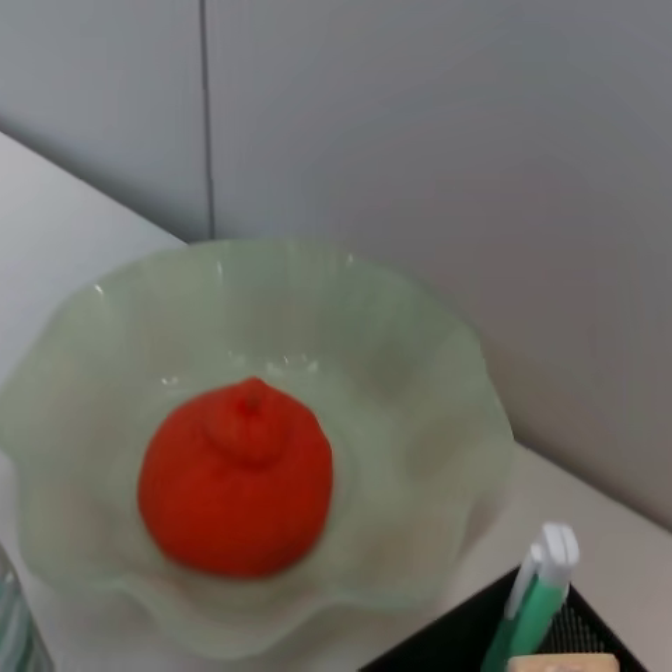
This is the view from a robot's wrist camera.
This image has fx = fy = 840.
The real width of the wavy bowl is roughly 0.205 m.
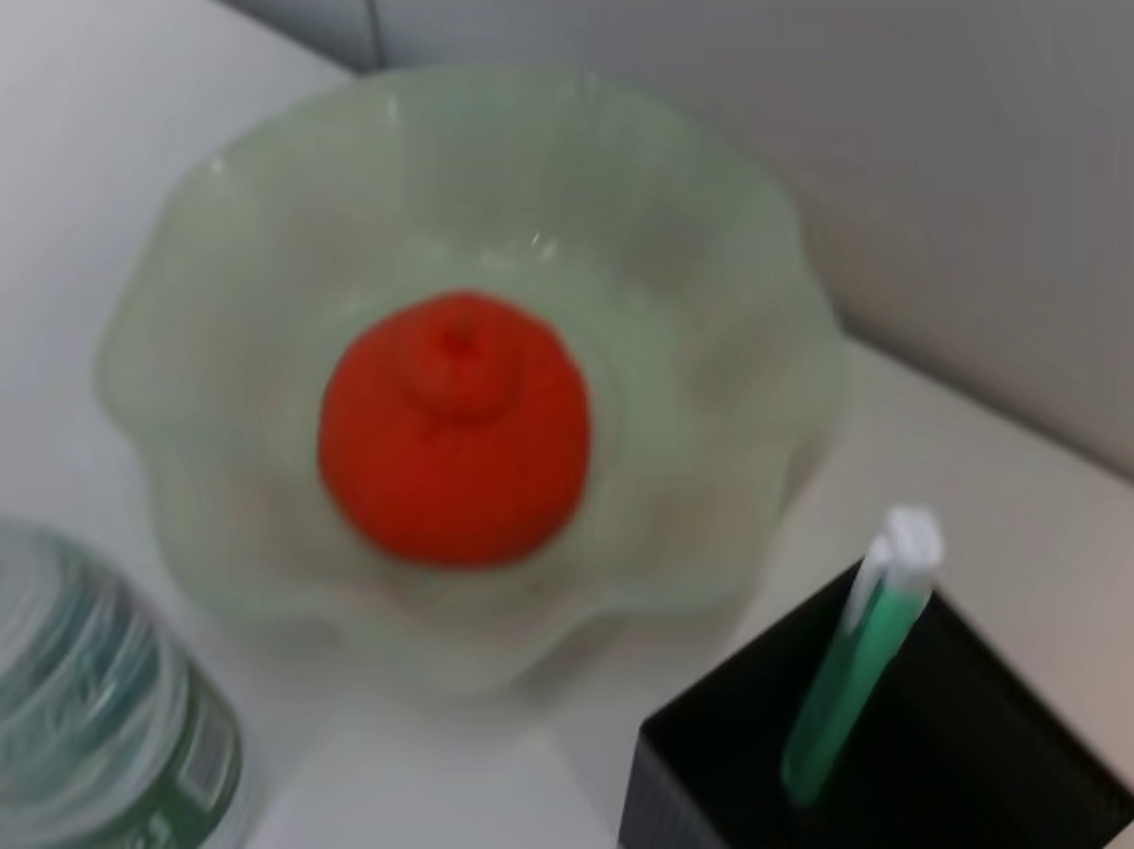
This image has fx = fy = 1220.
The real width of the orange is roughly 0.079 m.
